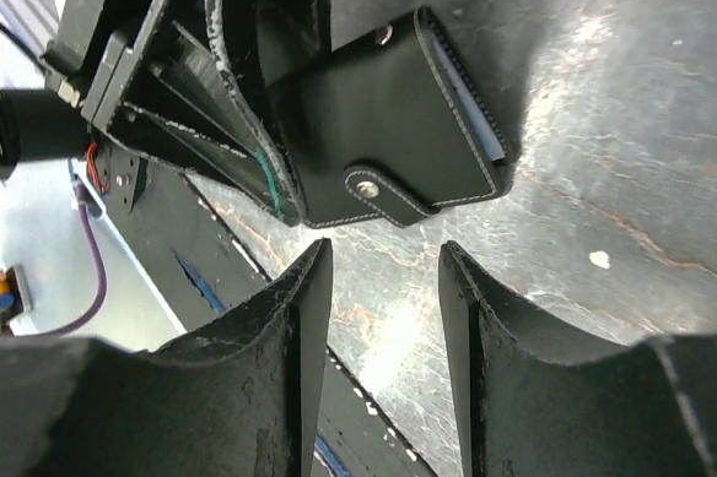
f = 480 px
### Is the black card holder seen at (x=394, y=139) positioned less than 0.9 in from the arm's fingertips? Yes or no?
no

